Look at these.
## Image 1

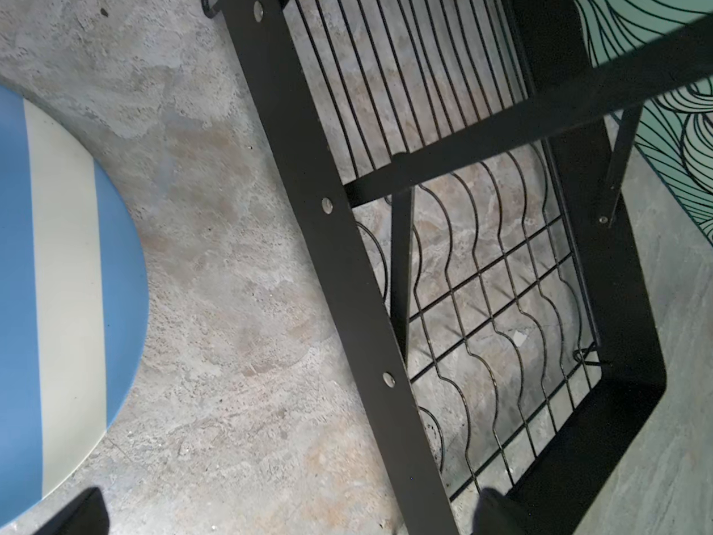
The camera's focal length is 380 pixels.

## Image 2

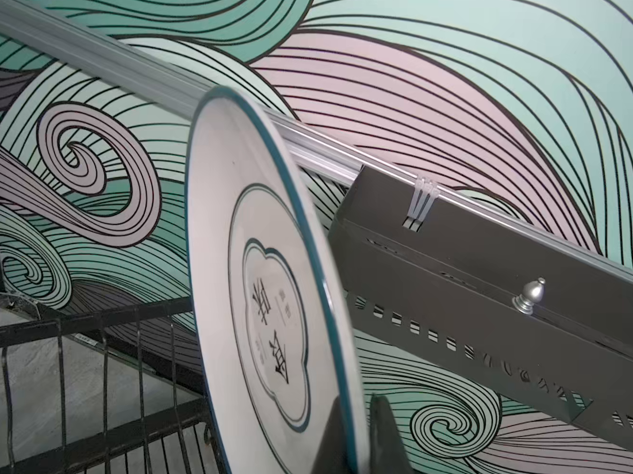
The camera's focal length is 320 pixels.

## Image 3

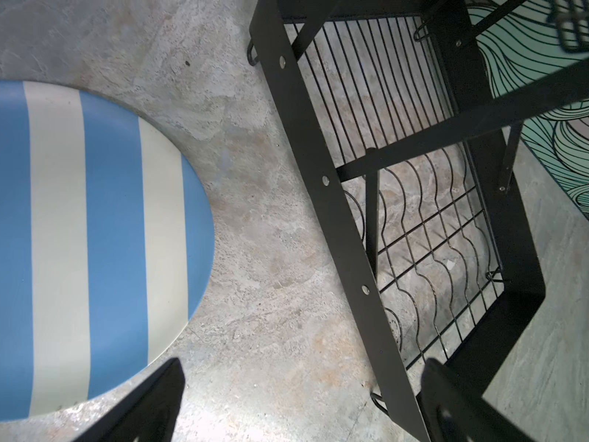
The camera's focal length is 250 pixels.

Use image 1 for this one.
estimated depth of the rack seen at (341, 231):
19.6 cm
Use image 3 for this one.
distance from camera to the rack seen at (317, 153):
20.0 cm
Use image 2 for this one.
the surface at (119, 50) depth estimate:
33.1 cm
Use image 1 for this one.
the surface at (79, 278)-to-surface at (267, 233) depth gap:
6.5 cm
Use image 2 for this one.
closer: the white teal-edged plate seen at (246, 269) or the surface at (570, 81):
the white teal-edged plate seen at (246, 269)
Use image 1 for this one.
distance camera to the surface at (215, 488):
20.5 cm
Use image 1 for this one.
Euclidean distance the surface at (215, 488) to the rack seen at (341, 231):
15.4 cm
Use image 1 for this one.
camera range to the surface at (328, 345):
25.8 cm
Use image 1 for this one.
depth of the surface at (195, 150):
21.3 cm
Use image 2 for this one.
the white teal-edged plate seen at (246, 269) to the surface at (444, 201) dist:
18.4 cm
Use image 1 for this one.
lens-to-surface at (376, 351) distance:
20.7 cm
